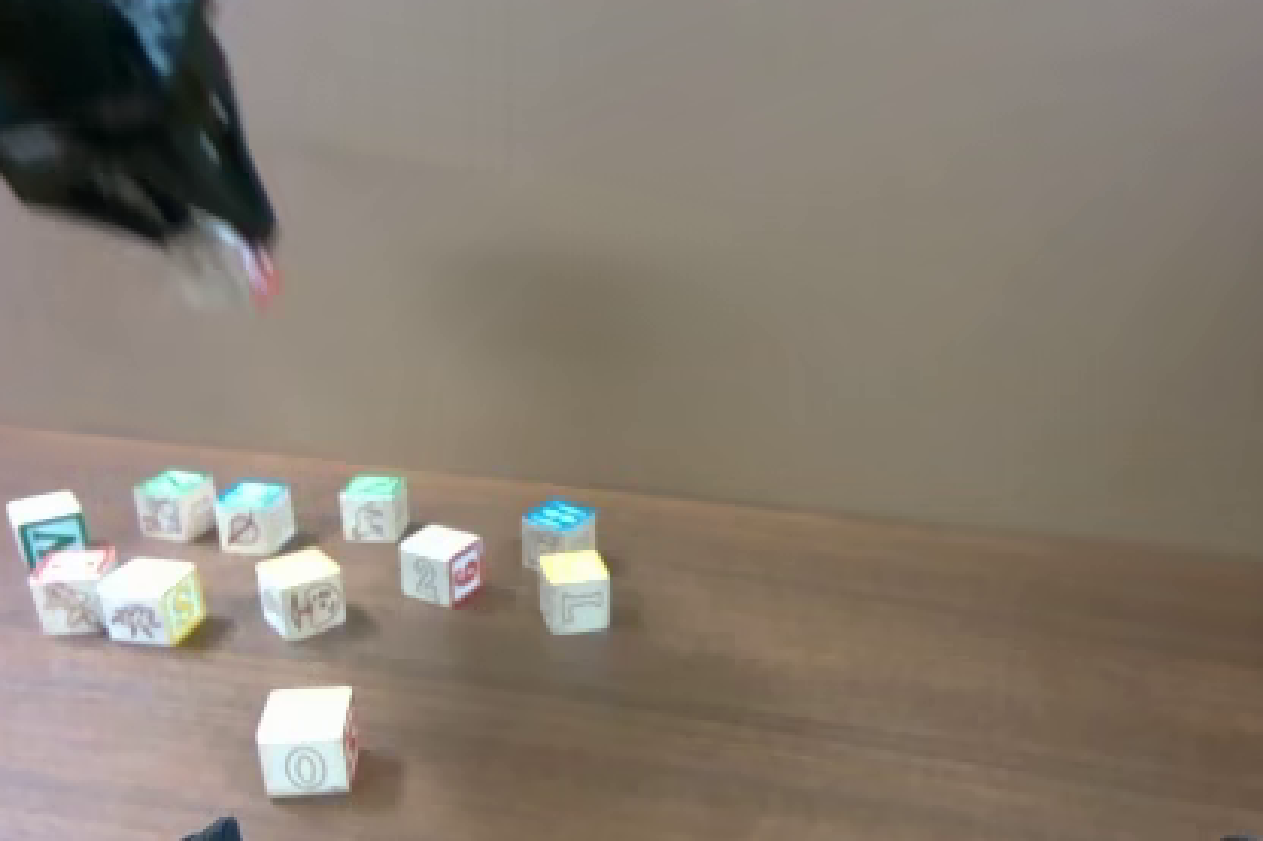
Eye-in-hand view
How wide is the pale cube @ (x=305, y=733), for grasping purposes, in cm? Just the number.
3.4
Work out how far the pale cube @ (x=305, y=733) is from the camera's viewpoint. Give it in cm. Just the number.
35.9
